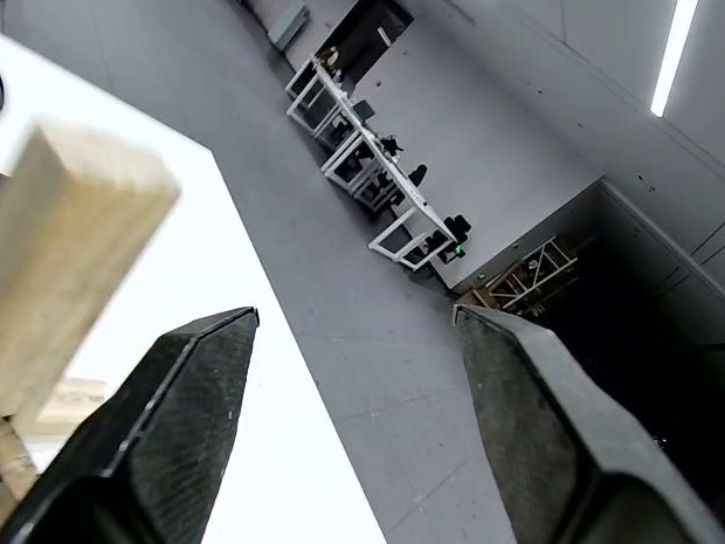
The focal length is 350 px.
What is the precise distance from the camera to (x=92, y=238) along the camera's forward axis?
0.122m

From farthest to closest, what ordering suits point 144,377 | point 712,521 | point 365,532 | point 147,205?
1. point 365,532
2. point 147,205
3. point 144,377
4. point 712,521

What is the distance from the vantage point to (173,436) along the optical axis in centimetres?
5.9

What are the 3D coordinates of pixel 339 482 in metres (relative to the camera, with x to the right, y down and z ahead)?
(-0.027, 0.247, 0.402)

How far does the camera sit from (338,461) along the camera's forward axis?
422mm

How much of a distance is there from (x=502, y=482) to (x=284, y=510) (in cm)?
33.1

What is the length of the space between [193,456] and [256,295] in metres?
0.472

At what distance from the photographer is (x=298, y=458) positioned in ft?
1.255

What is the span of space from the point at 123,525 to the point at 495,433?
70mm

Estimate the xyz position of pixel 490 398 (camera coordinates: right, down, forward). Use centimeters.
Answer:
(2.8, 2.8, 7.8)

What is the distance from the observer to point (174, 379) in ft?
0.199

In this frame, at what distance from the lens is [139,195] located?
0.117 metres

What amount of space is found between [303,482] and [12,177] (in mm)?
359

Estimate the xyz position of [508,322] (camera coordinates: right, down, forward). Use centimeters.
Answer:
(3.2, 1.1, 7.7)

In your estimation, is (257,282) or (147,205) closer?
(147,205)

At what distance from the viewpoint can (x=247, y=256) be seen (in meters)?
0.568

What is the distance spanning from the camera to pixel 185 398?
0.063 m

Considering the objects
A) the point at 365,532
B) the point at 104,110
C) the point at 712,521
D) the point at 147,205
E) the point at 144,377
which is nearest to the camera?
the point at 712,521

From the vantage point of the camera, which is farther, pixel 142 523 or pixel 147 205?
pixel 147 205

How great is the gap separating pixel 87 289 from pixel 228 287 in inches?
13.86

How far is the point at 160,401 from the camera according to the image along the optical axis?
0.186ft

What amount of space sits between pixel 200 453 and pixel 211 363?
17mm
